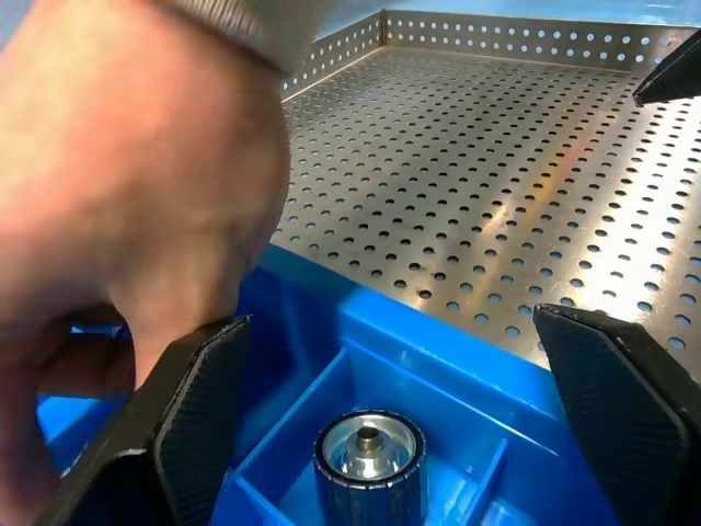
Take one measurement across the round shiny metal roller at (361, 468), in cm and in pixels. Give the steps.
Actual span ~ 3.2 cm
Endpoints: (315, 468), (425, 468)
Span in the image = 425 - 315 = 110 px
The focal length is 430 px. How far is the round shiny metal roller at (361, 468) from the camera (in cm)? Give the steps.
Distance = focal length * actual span / span in the image = 430 * 3.2 / 110 = 12.5 cm
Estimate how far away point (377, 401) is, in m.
0.154
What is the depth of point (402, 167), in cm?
32.9
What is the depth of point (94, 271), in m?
0.084
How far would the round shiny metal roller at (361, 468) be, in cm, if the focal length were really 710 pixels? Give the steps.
Distance = focal length * actual span / span in the image = 710 * 3.2 / 110 = 20.7 cm
